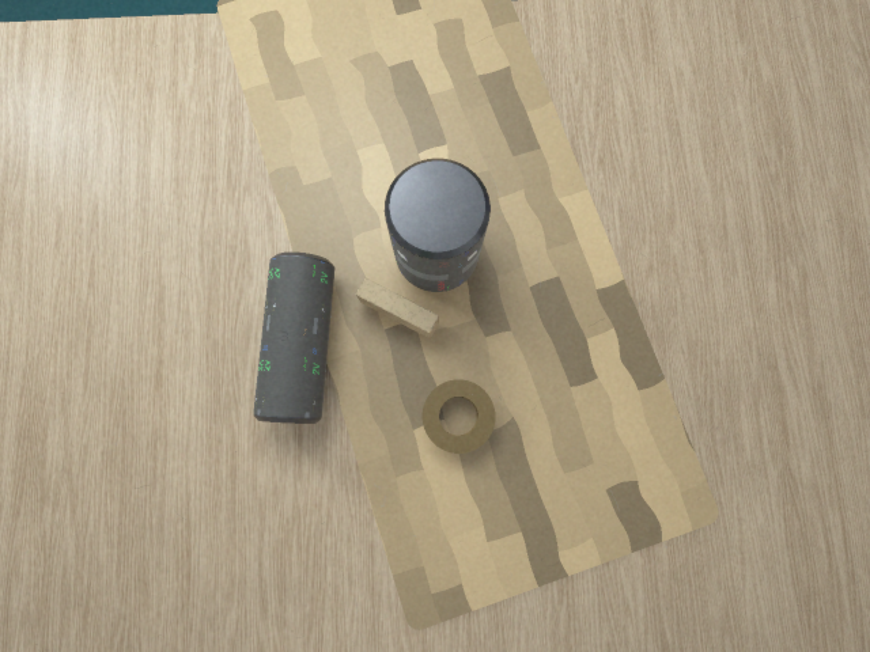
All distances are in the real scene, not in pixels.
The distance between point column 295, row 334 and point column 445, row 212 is 14.9 cm.
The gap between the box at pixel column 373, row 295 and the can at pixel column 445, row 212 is 1.8 cm.
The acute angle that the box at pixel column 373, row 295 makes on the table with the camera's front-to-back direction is 62 degrees.
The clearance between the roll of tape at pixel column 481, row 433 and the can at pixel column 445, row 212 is 7.8 cm.
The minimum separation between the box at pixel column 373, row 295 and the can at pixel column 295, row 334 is 2.1 cm.
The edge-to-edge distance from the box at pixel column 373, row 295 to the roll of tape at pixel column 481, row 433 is 4.0 cm.
